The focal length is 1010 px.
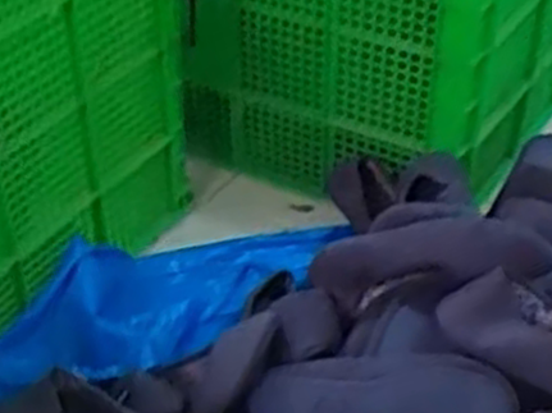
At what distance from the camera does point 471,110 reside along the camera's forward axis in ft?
4.58

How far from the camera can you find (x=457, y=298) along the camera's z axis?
3.498 ft

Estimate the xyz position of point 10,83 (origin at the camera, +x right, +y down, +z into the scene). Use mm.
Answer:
(-309, -144, 1161)

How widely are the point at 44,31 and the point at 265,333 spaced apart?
443 mm

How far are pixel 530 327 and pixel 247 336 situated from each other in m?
0.29

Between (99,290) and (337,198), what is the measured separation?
425 millimetres

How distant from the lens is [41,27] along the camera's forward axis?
1.17 metres

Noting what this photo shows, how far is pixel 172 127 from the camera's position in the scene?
1.44m

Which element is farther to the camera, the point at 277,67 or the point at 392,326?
the point at 277,67

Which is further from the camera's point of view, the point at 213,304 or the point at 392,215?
the point at 213,304

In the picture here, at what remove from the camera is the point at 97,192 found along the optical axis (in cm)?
137.3

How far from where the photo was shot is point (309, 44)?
1.45 metres

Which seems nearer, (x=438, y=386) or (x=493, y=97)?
(x=438, y=386)

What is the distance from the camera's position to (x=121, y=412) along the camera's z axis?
3.455 ft

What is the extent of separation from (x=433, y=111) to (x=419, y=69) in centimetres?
5.9

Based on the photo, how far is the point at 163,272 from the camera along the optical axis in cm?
144.2

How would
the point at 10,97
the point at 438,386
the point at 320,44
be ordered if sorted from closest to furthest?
the point at 438,386, the point at 10,97, the point at 320,44

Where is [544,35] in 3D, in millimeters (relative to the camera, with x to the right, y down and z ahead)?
(389, -249, 1555)

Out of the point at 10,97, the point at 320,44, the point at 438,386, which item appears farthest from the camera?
the point at 320,44

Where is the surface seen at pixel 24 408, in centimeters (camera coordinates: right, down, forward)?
(-27.8, 22.4, 108.5)

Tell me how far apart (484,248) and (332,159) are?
52.7 centimetres

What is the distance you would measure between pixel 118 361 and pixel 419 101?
54.3 cm

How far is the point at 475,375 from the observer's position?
1.02m
